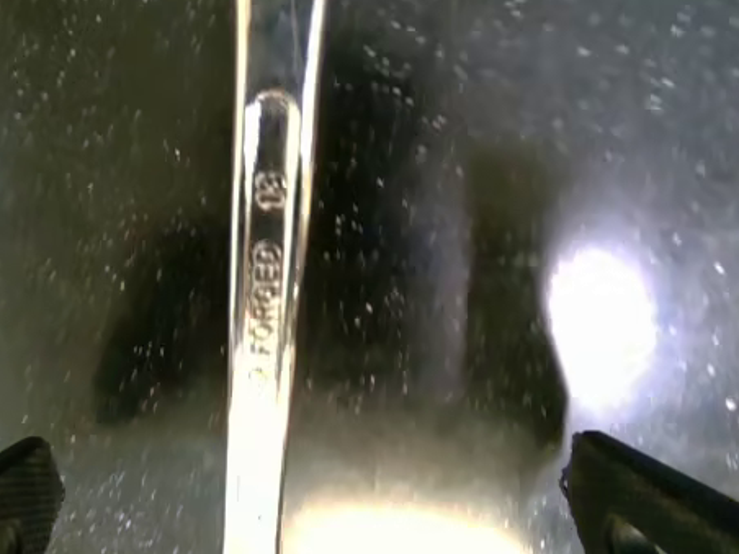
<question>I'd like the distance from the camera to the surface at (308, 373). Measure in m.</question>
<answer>0.100 metres</answer>
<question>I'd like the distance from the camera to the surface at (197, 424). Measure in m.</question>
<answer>0.102 metres</answer>
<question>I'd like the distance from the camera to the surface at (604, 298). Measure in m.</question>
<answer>0.099 metres</answer>
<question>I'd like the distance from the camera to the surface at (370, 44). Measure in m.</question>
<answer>0.085 metres</answer>
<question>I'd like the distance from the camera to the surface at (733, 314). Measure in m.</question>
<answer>0.101 metres</answer>
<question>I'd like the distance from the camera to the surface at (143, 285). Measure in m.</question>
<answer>0.094 metres</answer>
